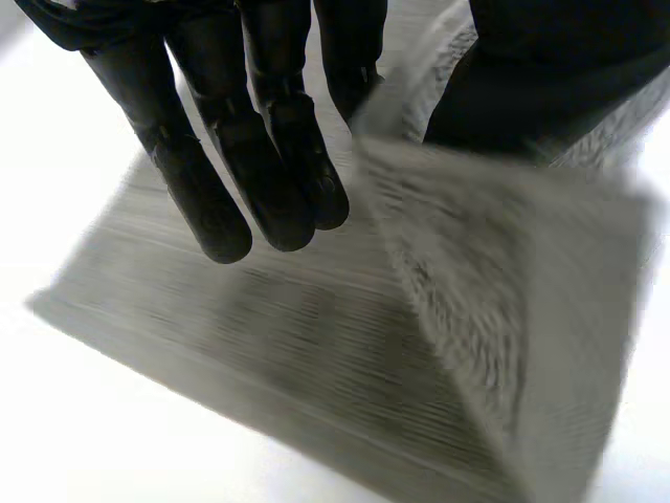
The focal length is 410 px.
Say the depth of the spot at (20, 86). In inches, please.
16.9
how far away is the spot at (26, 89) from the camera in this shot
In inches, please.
16.6
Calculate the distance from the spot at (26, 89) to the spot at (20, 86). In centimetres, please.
1.4
